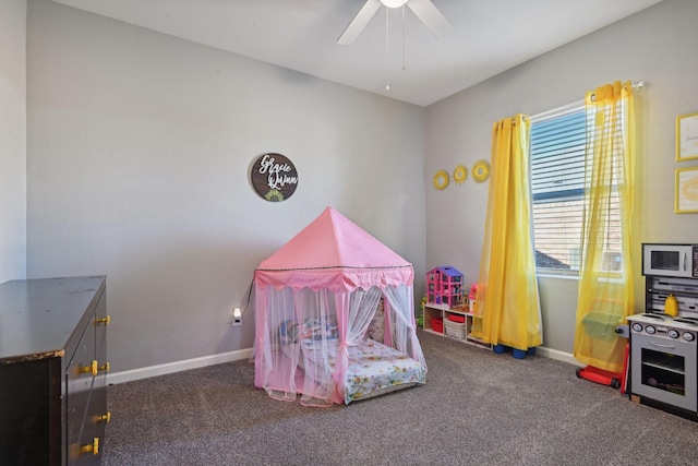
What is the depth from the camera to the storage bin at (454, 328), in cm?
397.1
